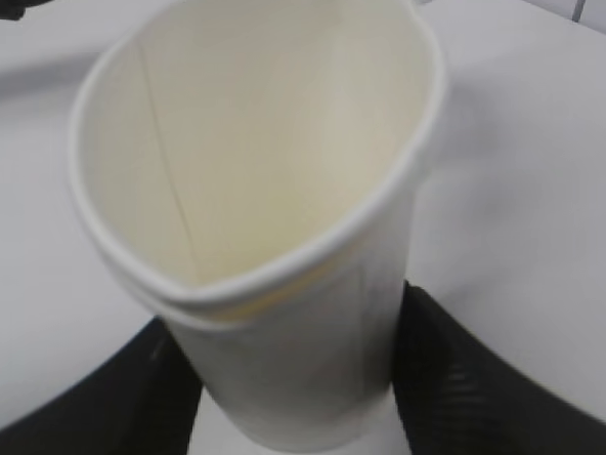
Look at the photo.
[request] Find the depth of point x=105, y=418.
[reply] 7.0 centimetres.
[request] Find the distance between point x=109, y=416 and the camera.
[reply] 7.1 centimetres.
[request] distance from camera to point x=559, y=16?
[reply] 43.7 centimetres.
